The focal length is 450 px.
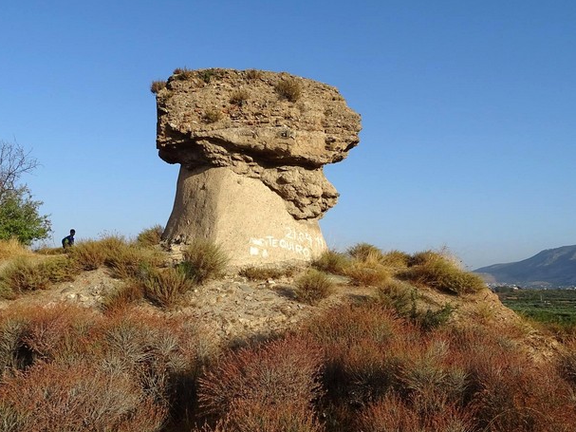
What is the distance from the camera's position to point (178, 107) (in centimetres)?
920

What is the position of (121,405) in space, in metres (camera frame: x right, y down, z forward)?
(-1.31, 1.49, 3.52)

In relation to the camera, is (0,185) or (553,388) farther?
(0,185)

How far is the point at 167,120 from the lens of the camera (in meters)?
9.17

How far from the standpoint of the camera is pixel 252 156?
9371 mm

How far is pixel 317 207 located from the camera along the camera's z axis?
391 inches

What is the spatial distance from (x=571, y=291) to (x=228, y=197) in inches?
2790

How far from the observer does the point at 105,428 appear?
3.03 metres

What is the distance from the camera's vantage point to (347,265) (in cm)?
958

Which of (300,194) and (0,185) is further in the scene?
(0,185)

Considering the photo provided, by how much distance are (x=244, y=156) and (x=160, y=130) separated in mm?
1870

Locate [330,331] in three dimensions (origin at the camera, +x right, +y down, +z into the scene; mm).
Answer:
(536, 1470, 5867)

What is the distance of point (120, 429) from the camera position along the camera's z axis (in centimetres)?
307

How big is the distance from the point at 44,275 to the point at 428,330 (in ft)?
22.4

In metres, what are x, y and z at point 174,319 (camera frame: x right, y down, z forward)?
(-1.64, 1.48, 6.46)

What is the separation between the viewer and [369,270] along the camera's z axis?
9.50 m

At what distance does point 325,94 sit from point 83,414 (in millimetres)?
8311

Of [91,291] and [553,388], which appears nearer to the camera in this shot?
[553,388]

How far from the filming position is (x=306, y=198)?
9.72m

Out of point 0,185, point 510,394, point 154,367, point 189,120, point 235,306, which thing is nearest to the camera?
point 510,394

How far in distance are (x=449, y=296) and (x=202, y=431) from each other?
6587mm

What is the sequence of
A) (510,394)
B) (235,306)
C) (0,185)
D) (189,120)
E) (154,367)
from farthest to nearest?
(0,185) > (189,120) > (235,306) > (154,367) > (510,394)

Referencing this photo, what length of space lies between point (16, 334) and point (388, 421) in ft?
15.5
